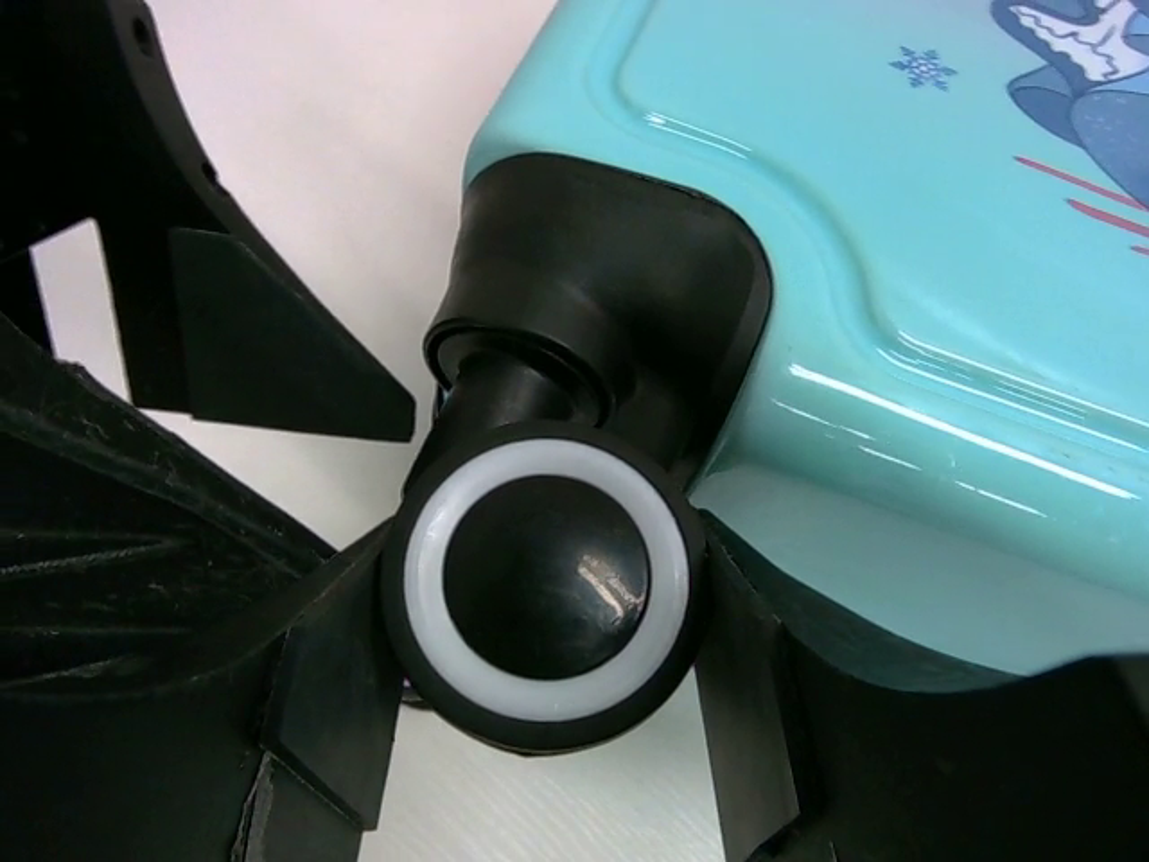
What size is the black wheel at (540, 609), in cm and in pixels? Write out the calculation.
True size ≈ 5.4 cm
Endpoints: (537, 751), (546, 423)
Apparent size = √((546 - 537)² + (751 - 423)²) = 328 px
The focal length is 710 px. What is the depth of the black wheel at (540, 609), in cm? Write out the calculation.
Distance = focal length · true size / apparent size = 710 · 5.4 / 328 = 11.7 cm
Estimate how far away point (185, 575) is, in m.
0.12
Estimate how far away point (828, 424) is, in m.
0.14
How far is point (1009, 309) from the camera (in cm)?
14.9
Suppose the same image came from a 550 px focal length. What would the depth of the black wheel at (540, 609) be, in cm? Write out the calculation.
Distance = focal length · true size / apparent size = 550 · 5.4 / 328 = 9.1 cm
